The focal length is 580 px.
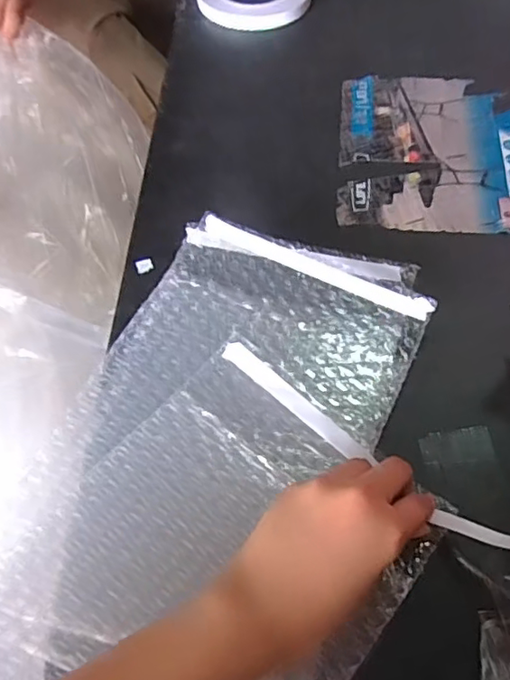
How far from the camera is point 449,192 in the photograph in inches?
19.61

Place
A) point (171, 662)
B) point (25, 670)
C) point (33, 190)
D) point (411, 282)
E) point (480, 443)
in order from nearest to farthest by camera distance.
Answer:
point (171, 662) < point (25, 670) < point (480, 443) < point (411, 282) < point (33, 190)

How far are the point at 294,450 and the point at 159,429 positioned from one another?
83 mm

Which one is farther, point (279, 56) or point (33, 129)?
point (33, 129)

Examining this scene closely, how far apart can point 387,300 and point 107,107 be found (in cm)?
52.3

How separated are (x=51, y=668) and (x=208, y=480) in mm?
121

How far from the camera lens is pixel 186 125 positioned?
1.910ft

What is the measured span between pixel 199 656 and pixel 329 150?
1.454 feet

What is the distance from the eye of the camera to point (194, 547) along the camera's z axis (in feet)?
1.059

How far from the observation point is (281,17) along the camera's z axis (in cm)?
67.8

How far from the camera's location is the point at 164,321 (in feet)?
1.372

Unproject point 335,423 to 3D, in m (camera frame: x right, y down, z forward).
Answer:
(0.052, 0.055, 0.362)

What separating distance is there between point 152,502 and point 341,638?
0.431 ft

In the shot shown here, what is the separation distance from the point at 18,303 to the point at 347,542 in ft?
1.428

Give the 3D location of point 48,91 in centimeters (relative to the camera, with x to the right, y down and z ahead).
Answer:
(-24.1, -29.4, 78.7)

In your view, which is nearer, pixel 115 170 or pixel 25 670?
pixel 25 670

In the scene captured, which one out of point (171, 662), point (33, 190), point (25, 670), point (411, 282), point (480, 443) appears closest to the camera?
point (171, 662)

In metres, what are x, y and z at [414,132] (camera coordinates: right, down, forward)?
(0.154, -0.194, 0.551)

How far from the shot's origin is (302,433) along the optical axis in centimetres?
36.1

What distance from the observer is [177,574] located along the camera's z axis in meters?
0.315

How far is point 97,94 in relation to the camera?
79.9 centimetres

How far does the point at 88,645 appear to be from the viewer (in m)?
0.302

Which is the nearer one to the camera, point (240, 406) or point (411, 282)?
point (240, 406)
